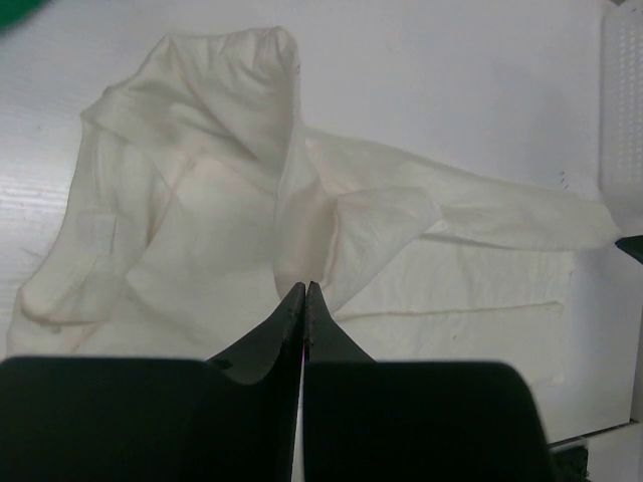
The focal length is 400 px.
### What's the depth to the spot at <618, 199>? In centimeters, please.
64.8 centimeters

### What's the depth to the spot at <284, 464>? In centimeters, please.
7.2 centimeters

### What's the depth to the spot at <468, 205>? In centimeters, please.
47.9 centimeters

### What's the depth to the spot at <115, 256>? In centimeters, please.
29.2 centimeters

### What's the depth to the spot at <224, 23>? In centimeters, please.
33.0 centimeters

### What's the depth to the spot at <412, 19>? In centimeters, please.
42.3 centimeters

